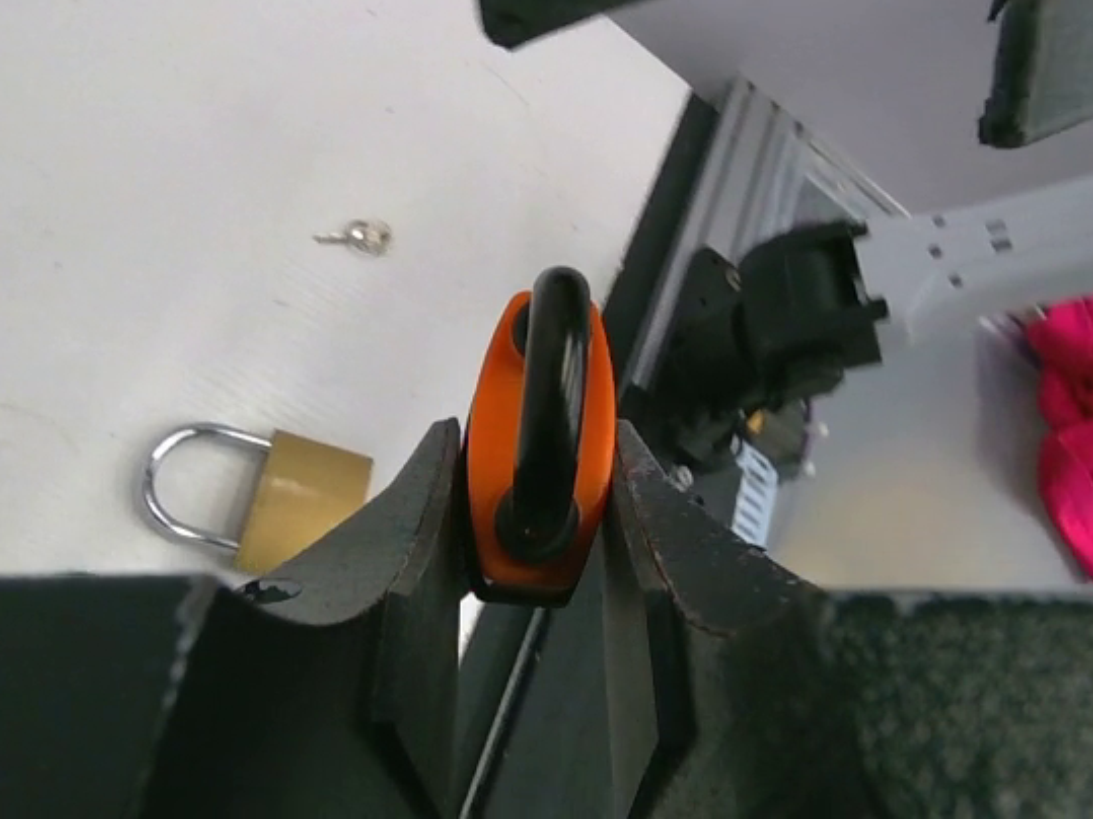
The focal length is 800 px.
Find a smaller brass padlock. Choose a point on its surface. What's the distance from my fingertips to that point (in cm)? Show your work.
Where the fingertips would meet: pixel (536, 436), depth ≈ 14.9 cm
Smaller brass padlock: pixel (313, 483), depth ≈ 37.0 cm
Forward = object depth - fingertip depth = 37.0 - 14.9 = 22.1 cm
Right of the fingertips ≈ -10.7 cm
Down from the fingertips ≈ 4.7 cm
Distance = sqrt(forward^2 + right^2 + down^2) = sqrt(22.1^2 + (-10.7)^2 + 4.7^2) = 25.0 cm
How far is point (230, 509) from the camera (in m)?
0.361
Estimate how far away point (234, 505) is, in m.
0.363
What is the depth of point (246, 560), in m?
0.345
